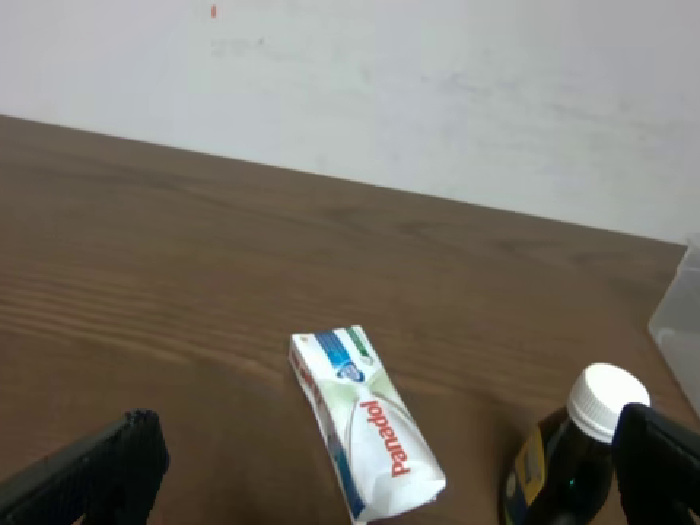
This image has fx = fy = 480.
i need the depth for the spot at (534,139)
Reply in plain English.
Somewhere near 56.5 centimeters.

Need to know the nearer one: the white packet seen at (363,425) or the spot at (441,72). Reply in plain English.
It looks like the white packet seen at (363,425) is nearer.

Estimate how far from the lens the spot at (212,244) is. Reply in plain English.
It's roughly 45.3 centimeters from the lens.

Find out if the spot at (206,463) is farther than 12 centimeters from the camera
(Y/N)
Y

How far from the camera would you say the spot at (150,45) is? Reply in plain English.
The camera is 55.7 centimeters from the spot at (150,45).

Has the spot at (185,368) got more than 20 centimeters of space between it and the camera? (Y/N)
Y

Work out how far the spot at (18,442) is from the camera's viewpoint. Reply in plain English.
It's 26.2 centimeters away.

